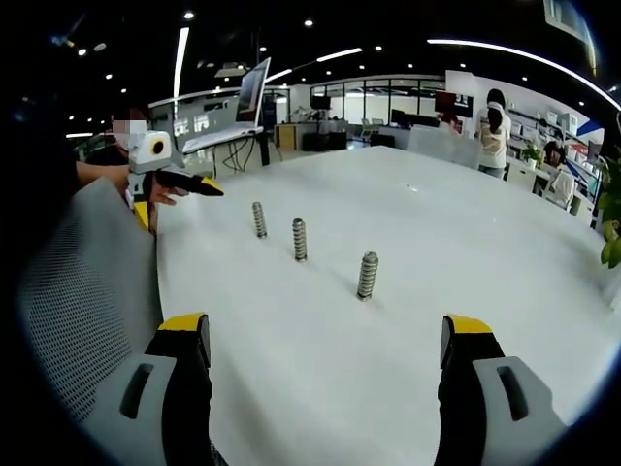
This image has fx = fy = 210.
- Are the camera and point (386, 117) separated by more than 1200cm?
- no
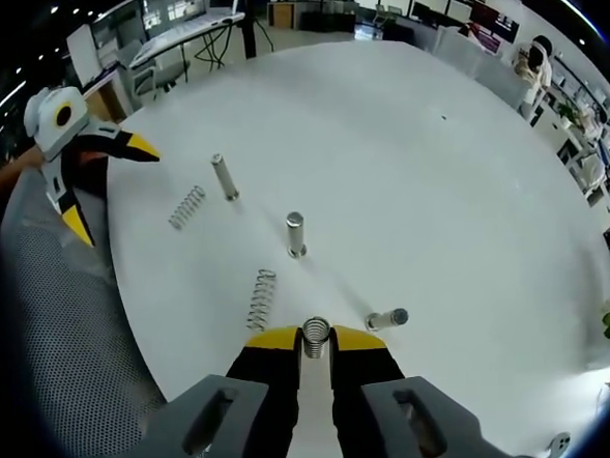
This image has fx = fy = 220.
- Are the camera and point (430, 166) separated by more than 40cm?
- no
